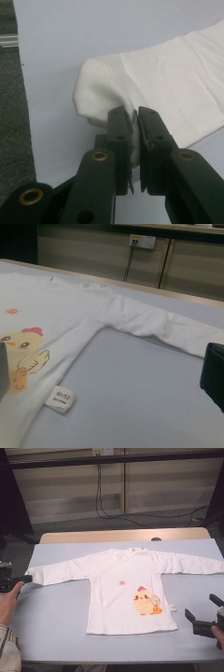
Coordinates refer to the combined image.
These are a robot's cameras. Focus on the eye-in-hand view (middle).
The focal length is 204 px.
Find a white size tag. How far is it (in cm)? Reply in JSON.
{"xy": [60, 399], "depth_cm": 18.2}
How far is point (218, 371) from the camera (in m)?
0.078
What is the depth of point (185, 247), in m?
1.288
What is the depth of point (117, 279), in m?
1.545
